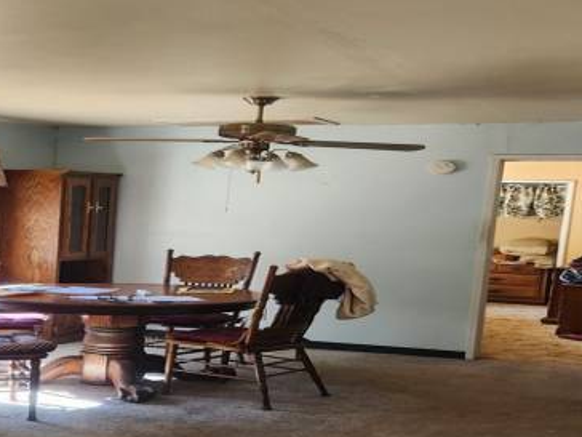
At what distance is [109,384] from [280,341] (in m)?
1.11

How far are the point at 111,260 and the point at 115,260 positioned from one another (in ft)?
0.19

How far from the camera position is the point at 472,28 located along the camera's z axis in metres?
2.80

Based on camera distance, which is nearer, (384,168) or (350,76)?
(350,76)

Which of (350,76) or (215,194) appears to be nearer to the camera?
(350,76)

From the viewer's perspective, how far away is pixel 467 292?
6445mm

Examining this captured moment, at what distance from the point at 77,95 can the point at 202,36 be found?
207cm

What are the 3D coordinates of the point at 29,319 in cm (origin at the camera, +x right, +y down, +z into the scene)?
(-172, 67, 501)

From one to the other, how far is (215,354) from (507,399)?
7.05 feet

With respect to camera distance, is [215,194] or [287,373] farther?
[215,194]

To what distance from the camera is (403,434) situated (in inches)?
168

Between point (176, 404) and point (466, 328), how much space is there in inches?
110

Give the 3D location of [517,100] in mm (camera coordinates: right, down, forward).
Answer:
(1295, -688, 4775)

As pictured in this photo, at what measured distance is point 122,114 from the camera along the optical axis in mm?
5947

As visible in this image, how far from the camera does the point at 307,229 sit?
6769mm

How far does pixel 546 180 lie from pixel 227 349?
7359 millimetres

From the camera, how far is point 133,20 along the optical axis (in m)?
2.69

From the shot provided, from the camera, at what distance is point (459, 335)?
6.48 meters

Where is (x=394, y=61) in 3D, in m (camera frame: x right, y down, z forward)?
(0.44, -0.68, 3.49)

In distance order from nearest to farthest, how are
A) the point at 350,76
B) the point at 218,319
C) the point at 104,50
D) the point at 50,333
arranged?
1. the point at 104,50
2. the point at 350,76
3. the point at 218,319
4. the point at 50,333

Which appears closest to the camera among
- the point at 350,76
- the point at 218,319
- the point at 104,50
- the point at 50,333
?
the point at 104,50

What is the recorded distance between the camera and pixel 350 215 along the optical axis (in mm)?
6666

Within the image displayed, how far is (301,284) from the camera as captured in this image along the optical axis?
463 cm
